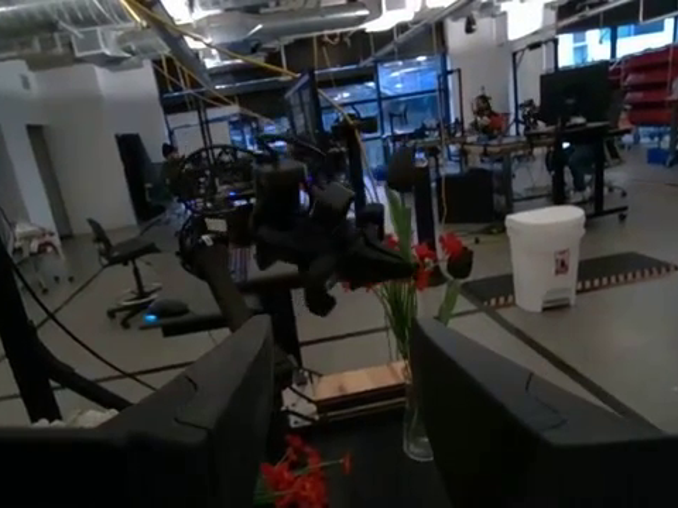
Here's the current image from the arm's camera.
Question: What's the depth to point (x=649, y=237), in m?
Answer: Around 4.155 meters.

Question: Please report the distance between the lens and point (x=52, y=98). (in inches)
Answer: Around 215.7 inches.

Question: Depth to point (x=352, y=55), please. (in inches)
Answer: Around 235.7 inches.

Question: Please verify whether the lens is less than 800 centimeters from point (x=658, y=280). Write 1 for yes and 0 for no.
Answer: 1

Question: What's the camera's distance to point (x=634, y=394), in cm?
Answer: Around 219.5 centimeters.

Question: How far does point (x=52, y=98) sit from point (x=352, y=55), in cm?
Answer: Around 386.5 centimeters.

